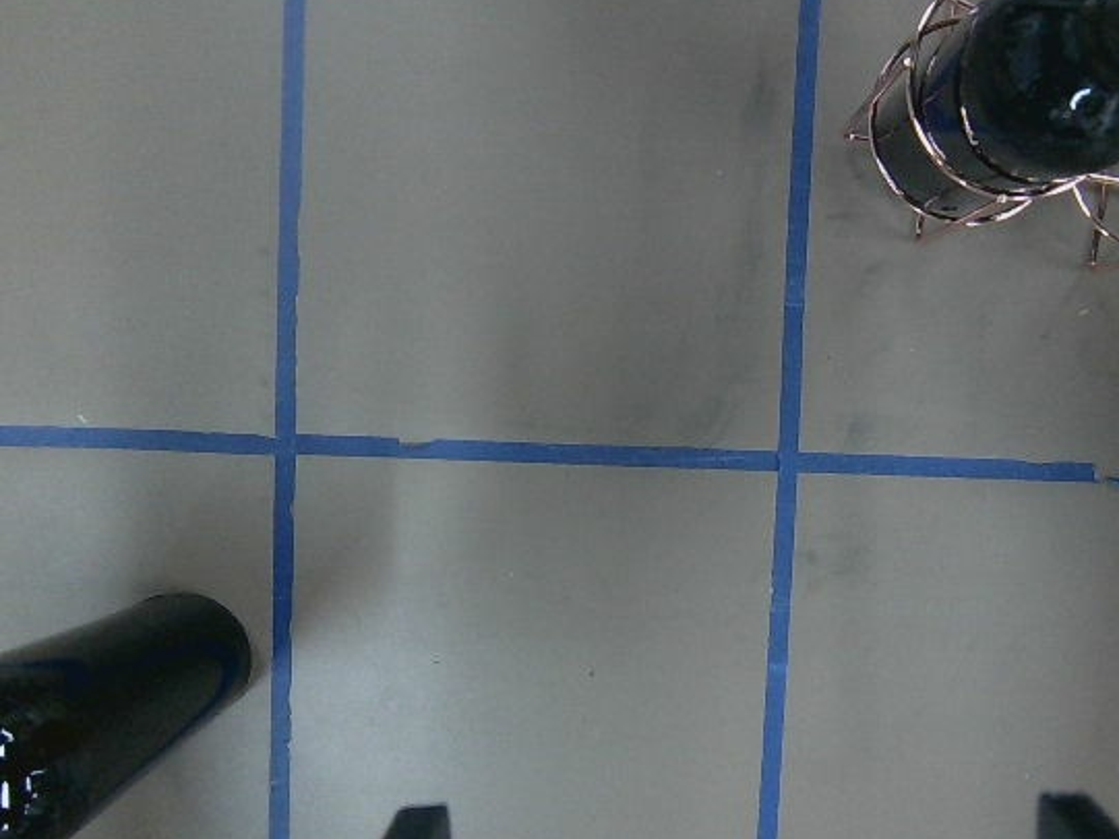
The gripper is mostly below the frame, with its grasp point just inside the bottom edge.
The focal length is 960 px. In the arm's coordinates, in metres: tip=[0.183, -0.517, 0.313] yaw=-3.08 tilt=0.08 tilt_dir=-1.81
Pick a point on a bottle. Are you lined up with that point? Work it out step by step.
Bottle: at (1064, 75)
Where the gripper would land: (679, 575)
Offset right in the picture ~ 0.114 m
Offset up in the picture ~ 0.172 m
Picture right, in the arm's axes = (cos(yaw), sin(yaw)) = (cos(-3.08), sin(-3.08)) = (-0.998, -0.062)
Picture up, in the arm's axes = (-sin(yaw), cos(yaw)) = (0.062, -0.998)
Move = offset right * picture right + offset up * picture up = 0.114 * (-0.998, -0.062) + 0.172 * (0.062, -0.998) = (-0.103, -0.179) m
Goal = tip + move = (0.183, -0.517) + (-0.103, -0.179) = (0.080, -0.696) m
Distance to move = sqrt((-0.103)**2 + (-0.179)**2) = 0.207 m
Lined up (within 0.02 m)? 0.207 >= 0.02, so no
